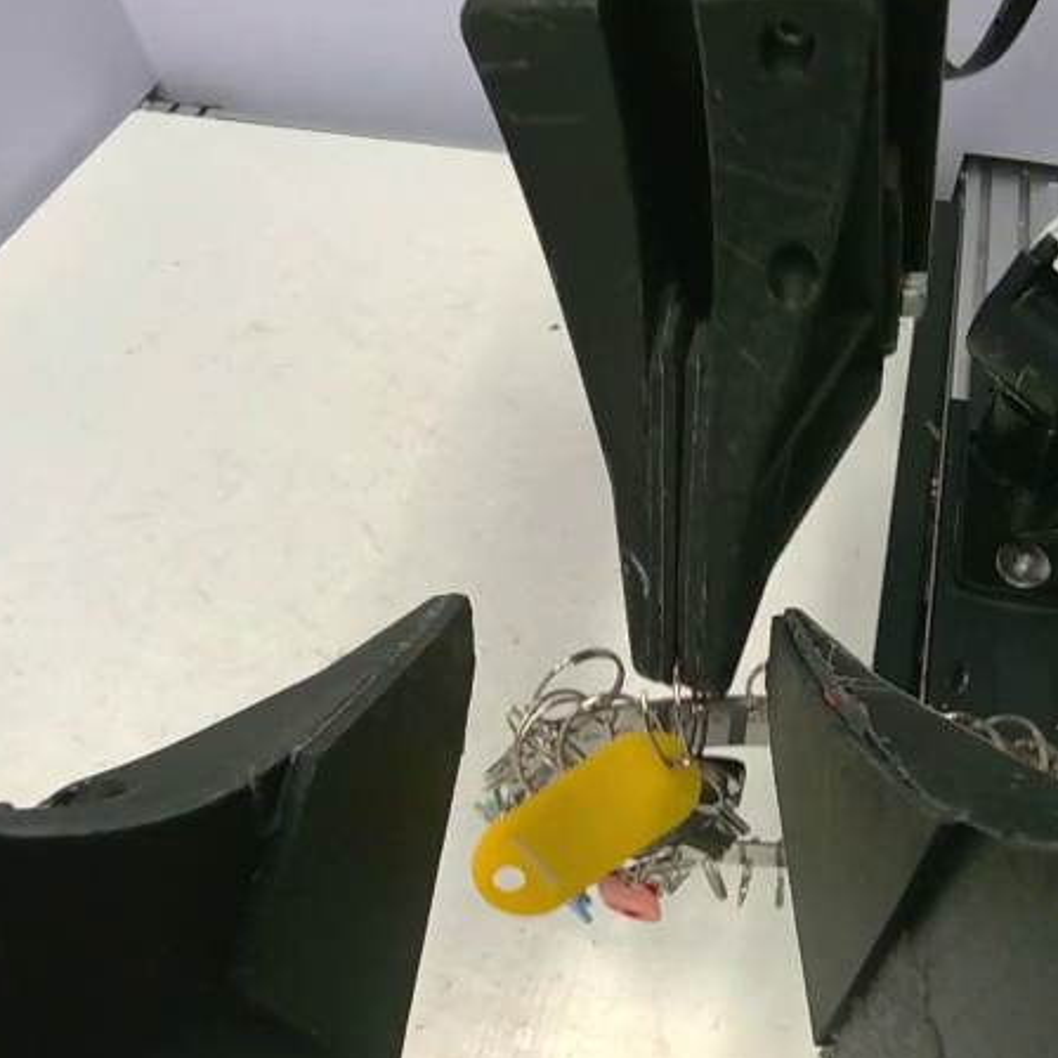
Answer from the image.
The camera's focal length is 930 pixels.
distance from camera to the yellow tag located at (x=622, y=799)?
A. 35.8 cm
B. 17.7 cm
B
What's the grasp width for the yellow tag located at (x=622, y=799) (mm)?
20 mm
